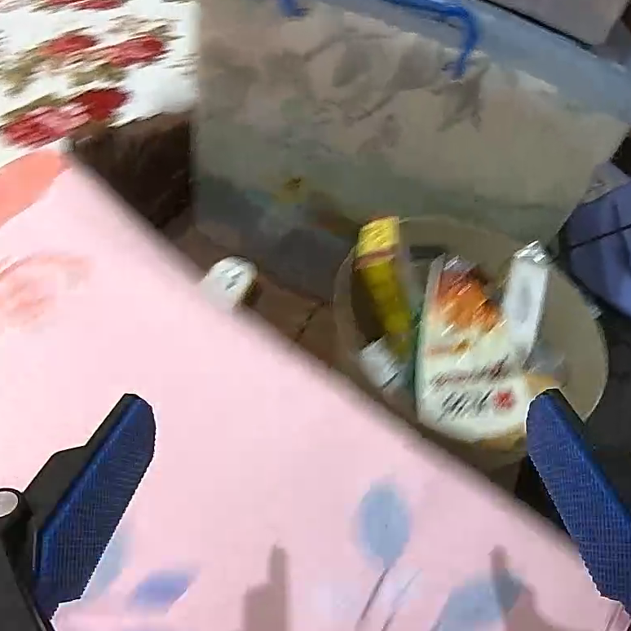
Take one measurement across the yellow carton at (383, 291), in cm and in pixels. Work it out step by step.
Actual size ≈ 8.7 cm
Edge pixels: (379, 218), (386, 337)
Size in the image = √((386 − 379)² + (337 − 218)²) = 119 px
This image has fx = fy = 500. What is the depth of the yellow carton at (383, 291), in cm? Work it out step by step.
Distance = focal length × actual size / size in the image = 500 × 8.7 / 119 = 36.6 cm
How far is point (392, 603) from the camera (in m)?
0.19
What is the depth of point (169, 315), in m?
0.28
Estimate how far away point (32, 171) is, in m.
0.35
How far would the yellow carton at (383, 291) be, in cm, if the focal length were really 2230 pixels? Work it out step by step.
Distance = focal length × actual size / size in the image = 2230 × 8.7 / 119 = 163.0 cm
